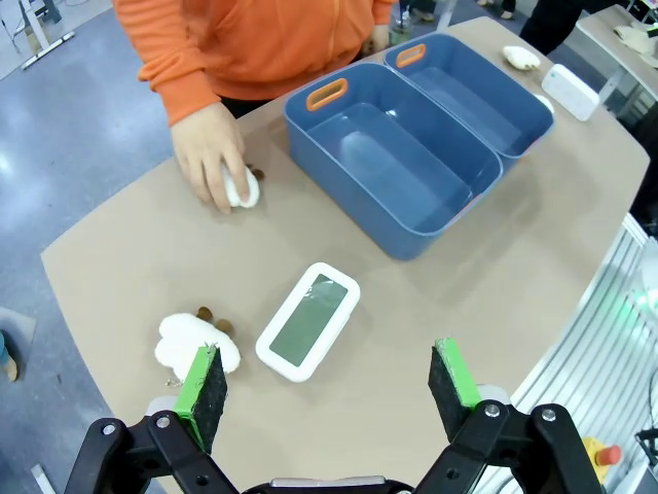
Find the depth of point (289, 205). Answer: approx. 52.8 cm
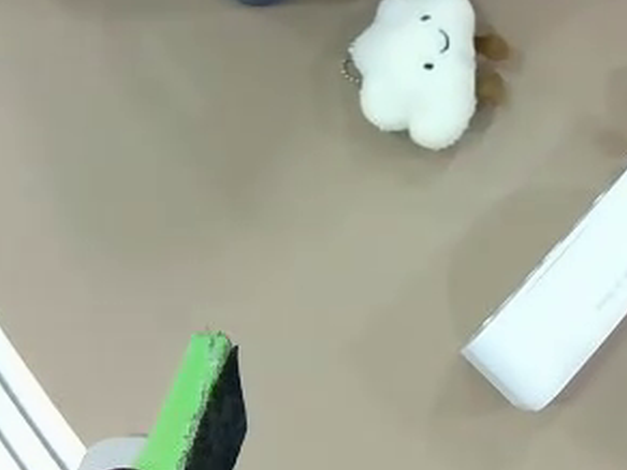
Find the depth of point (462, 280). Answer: approx. 42.9 cm
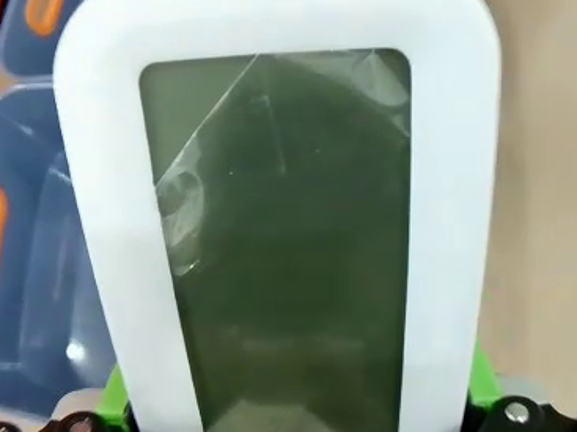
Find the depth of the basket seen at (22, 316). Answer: approx. 37.9 cm
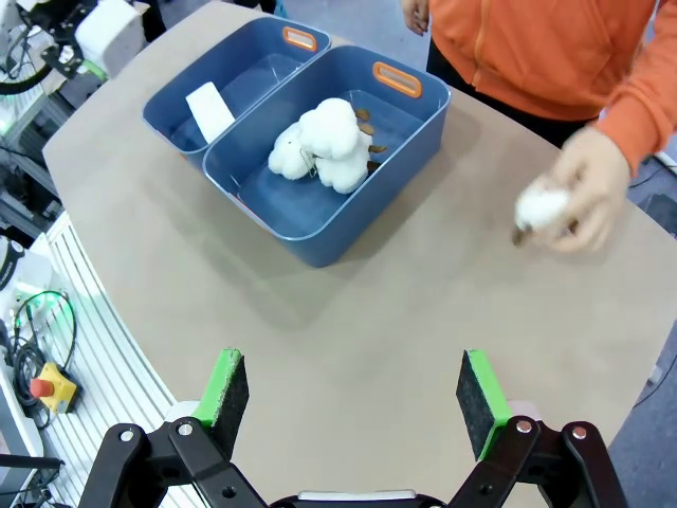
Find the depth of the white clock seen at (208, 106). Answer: approx. 49.8 cm
